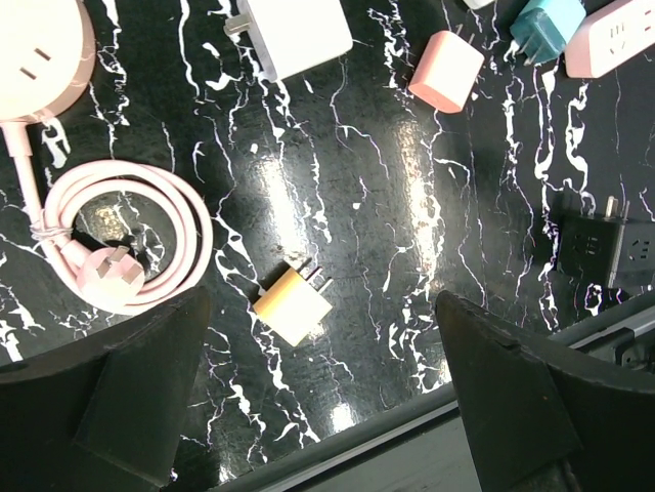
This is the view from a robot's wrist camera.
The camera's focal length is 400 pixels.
Operator: If the robot was trying to centre the teal plug at pixel (547, 25), did its aim overshoot to the right?
Robot: No
Operator: Using top-left origin pixel coordinates, which of the teal plug at pixel (547, 25) or the yellow plug at pixel (292, 308) has the minimum vertical coordinate?
Robot: The teal plug
Operator: A list of the two items meant to run from left to right was accidentally written right to left. Which item heads that mistaken list, the white adapter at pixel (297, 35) or the teal plug at pixel (547, 25)?
Robot: The teal plug
